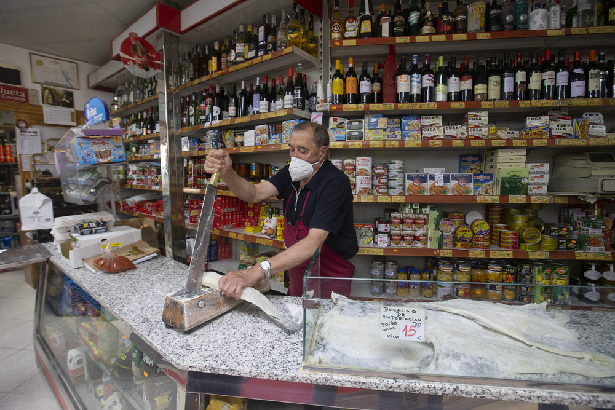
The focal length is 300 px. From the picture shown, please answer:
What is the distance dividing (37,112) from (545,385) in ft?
22.7

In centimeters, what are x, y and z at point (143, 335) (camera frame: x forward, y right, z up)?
(105, -58, -46)

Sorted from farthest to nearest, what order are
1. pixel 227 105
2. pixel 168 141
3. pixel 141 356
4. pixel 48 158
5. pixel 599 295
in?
pixel 48 158, pixel 227 105, pixel 168 141, pixel 141 356, pixel 599 295

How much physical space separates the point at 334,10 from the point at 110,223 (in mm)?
2637

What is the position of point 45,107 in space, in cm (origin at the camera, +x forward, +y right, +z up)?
(504, -445, 166)

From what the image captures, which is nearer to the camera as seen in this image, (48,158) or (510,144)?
(510,144)

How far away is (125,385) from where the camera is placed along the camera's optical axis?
150 cm

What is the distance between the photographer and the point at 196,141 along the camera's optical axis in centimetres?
381

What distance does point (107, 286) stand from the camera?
1590 mm

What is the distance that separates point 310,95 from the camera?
2.97 meters

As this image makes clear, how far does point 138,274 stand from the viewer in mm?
1788

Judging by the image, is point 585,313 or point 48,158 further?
point 48,158

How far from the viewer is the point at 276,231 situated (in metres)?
2.97

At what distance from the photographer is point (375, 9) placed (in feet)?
9.50

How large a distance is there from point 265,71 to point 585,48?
9.74ft

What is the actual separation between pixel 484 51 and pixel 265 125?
214 centimetres

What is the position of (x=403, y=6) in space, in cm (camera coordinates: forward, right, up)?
(282, 91, 189)

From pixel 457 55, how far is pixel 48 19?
4871mm

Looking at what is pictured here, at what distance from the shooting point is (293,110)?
2.67 m

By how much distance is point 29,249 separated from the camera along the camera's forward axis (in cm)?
227

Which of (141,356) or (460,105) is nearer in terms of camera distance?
(141,356)

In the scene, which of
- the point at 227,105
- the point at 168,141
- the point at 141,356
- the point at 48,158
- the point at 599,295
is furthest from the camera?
the point at 48,158

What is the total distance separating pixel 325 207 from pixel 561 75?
7.63ft
